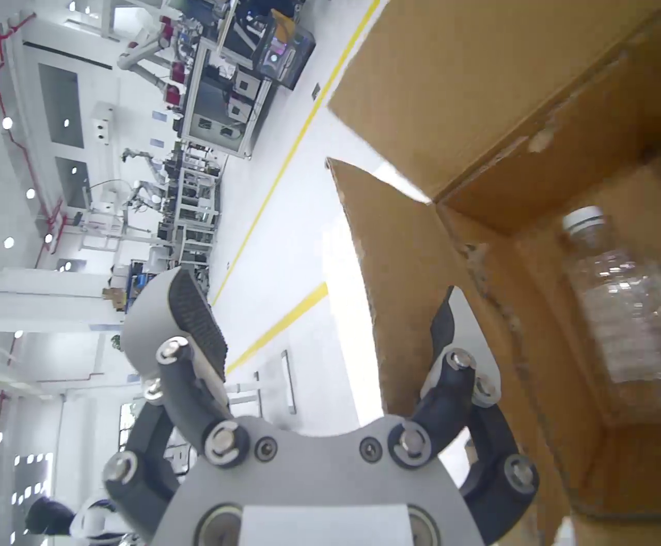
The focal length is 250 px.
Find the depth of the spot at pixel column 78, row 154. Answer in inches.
That's 184.7 inches.

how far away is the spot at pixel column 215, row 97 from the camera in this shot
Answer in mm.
I'd estimate 2900 millimetres.

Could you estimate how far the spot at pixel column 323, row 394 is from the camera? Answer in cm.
Close to 157.9 centimetres.

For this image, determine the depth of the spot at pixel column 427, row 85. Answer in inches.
6.8 inches, roughly.

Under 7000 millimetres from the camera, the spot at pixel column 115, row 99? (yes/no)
Yes.

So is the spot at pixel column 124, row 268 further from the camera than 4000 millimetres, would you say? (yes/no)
Yes.

